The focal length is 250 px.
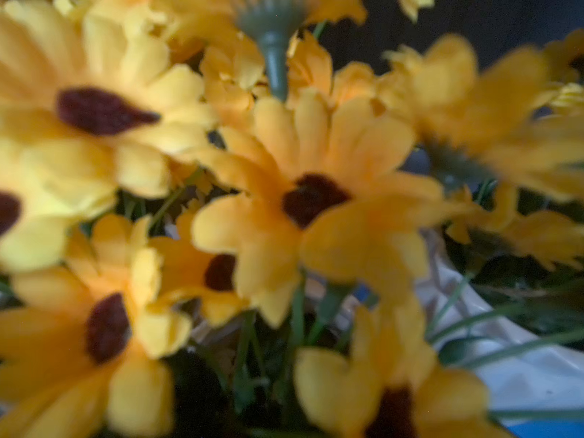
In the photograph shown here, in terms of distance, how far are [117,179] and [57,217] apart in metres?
0.016

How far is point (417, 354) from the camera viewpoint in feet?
0.215

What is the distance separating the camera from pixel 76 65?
79mm

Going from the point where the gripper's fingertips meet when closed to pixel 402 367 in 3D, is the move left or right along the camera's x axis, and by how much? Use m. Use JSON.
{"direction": "right", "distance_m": 0.029}

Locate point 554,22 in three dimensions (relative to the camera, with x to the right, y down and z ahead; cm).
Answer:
(26.3, -18.3, 24.6)

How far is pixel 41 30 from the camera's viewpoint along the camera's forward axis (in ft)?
0.245

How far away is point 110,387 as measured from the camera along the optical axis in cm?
6.2

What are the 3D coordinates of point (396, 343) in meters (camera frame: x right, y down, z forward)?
(0.027, 0.030, 0.065)

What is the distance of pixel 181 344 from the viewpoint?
6.9 centimetres

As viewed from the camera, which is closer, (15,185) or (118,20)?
(15,185)

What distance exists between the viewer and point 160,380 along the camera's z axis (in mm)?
65

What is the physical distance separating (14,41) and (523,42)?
40.0cm

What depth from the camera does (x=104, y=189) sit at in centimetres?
6.4

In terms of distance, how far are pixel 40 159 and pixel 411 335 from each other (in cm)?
10.5

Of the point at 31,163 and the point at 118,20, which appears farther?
the point at 118,20

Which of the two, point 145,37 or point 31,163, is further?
point 145,37

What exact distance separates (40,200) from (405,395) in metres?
0.103

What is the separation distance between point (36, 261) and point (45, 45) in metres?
0.064

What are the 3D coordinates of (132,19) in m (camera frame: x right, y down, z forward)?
(-0.054, -0.063, 0.081)

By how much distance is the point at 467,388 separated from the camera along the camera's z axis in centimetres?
6.3

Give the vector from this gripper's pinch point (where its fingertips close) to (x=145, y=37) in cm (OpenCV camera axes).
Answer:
(-4.9, -10.6, -1.5)

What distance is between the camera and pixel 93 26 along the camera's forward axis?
0.259ft

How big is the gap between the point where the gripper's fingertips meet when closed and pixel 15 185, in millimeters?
97

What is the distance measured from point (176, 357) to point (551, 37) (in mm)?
410
